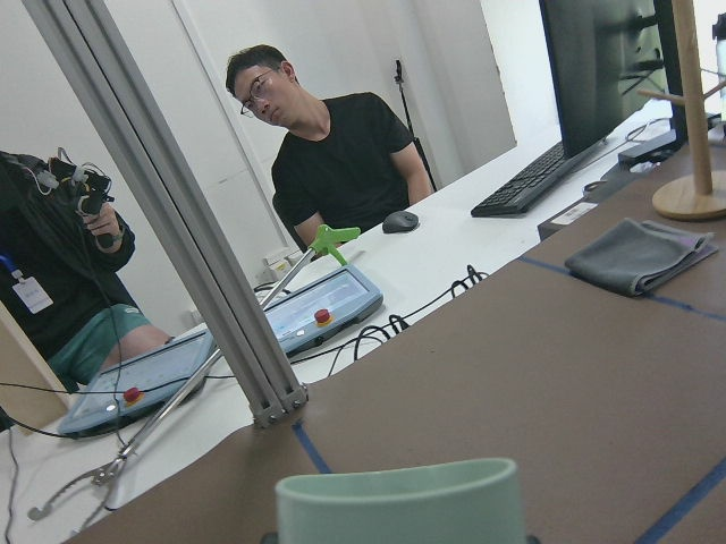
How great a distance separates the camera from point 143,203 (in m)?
0.52

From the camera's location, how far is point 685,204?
0.72 m

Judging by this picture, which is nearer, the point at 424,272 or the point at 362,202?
the point at 424,272

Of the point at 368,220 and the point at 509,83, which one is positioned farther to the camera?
the point at 509,83

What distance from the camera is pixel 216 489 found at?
22.54 inches

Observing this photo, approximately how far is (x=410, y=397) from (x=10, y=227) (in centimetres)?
124.5

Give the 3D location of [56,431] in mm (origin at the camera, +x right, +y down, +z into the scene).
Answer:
(-624, 318, 1069)

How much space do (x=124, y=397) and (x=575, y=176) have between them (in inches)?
43.03

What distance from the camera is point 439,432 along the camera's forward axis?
527mm

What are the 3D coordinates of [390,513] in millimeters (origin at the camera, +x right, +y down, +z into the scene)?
(7, 62, 138)

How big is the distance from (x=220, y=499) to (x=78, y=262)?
112.2cm

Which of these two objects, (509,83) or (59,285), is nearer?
(59,285)

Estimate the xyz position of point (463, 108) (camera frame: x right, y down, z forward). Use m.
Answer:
(0.485, -0.813, 2.566)

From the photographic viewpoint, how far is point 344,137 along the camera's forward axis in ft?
5.56

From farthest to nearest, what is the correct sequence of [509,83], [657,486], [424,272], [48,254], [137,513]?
[509,83] > [48,254] > [424,272] > [137,513] > [657,486]

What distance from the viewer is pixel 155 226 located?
1.738 feet

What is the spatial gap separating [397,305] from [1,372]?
0.81 meters

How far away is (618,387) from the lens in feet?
1.62

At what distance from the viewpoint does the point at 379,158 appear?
68.34 inches

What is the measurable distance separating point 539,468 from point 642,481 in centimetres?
7.9

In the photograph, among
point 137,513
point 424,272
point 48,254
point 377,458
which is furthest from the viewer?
point 48,254

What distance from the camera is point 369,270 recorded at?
1.22 meters

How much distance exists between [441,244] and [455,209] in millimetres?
205
